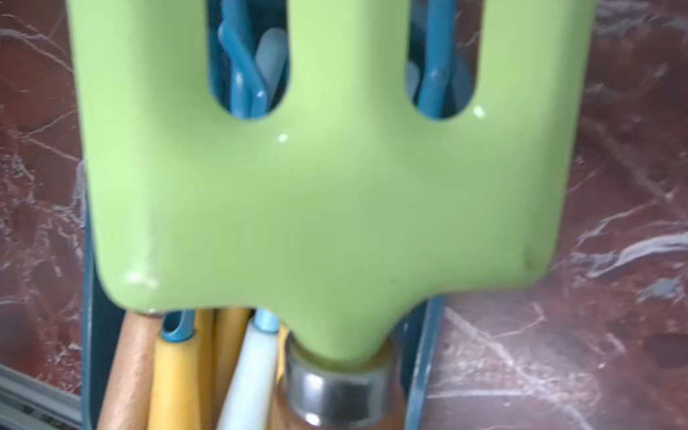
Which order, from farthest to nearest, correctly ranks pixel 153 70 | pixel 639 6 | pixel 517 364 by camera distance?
1. pixel 517 364
2. pixel 639 6
3. pixel 153 70

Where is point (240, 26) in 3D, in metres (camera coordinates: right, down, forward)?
(-0.035, -0.059, 0.149)

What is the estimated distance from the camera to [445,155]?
0.199 feet

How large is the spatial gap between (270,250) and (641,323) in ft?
0.656

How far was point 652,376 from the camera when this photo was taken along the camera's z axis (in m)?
0.199

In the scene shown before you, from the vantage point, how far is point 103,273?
2.38 inches

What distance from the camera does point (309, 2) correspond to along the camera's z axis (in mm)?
55

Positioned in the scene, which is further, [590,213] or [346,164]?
[590,213]

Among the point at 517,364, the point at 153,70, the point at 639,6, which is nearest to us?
the point at 153,70

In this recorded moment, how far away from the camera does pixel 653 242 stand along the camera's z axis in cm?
19.2

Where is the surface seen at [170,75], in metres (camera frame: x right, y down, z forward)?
(-0.021, -0.016, 0.054)

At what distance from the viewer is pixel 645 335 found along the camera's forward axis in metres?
0.198

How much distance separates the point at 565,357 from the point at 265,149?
201 mm

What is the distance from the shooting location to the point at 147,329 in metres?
0.207

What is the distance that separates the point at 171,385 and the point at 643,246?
0.687ft

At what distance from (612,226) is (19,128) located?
367 mm

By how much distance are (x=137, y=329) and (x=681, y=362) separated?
0.797 ft

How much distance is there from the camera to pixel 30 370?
33.7cm

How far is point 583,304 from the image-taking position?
8.04 inches

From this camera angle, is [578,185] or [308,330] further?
[578,185]

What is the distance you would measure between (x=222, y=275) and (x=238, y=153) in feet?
0.051

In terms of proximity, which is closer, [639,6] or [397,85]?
[397,85]

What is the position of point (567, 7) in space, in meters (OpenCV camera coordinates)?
(0.028, -0.025, 0.058)
